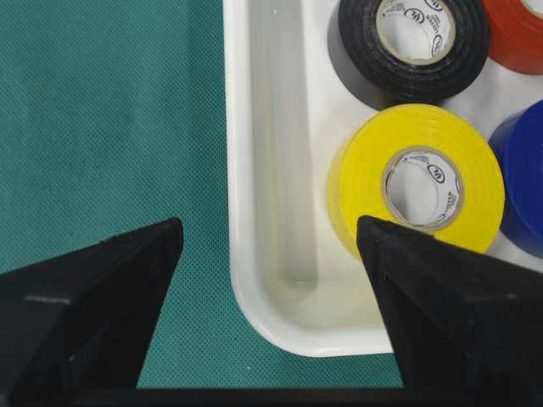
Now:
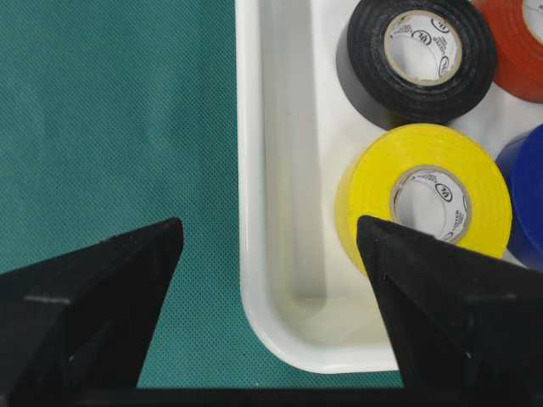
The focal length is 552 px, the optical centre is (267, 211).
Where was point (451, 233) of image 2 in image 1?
[444, 215]
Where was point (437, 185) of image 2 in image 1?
[429, 166]
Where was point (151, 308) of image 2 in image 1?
on the gripper
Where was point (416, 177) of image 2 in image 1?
[408, 158]
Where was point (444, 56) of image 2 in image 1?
[437, 35]
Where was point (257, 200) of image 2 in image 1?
[247, 183]
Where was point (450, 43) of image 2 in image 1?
[444, 22]
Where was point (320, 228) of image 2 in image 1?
[311, 211]
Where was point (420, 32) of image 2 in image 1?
[413, 10]
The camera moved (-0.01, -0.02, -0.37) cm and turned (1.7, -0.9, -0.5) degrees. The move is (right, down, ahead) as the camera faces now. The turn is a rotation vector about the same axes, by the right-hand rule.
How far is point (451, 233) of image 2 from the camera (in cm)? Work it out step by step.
Same point in image 1: (444, 215)
Lens distortion: small
Without the rotation = (444, 215) rotated by (-1.7, 0.9, 0.5) degrees = (454, 233)
Shift in x = 454 - 451 = 3 px, too small to triangulate
Depth by eye ≈ 23.8 cm
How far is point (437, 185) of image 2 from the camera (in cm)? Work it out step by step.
Same point in image 1: (429, 166)
Lens distortion: small
Without the rotation = (429, 166) rotated by (-1.7, 0.9, 0.5) degrees = (438, 184)
Shift in x = 438 - 437 = 1 px, too small to triangulate
Depth by eye ≈ 24.8 cm
